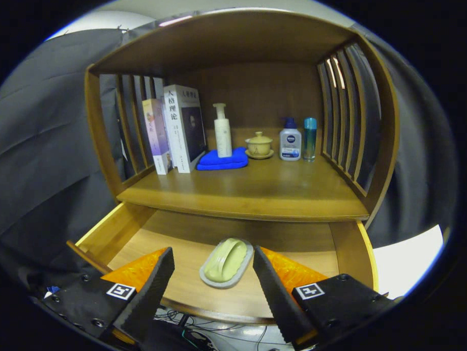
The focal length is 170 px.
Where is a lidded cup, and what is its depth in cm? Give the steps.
Location: (259, 145)
Endpoints: (246, 146), (271, 145)
Apparent size = sqrt((271 - 246)^2 + (146 - 145)^2) = 25 px
True size ≈ 7.0 cm
Depth = focal length * true size / apparent size = 170 * 7.0 / 25 = 47.6 cm
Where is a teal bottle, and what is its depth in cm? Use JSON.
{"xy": [310, 138], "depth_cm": 39.9}
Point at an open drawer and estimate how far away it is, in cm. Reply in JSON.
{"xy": [348, 249], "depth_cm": 20.7}
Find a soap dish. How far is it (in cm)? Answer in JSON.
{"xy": [227, 263], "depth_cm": 25.7}
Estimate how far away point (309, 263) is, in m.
0.247
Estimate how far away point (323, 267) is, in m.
0.230
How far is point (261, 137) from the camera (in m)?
0.456
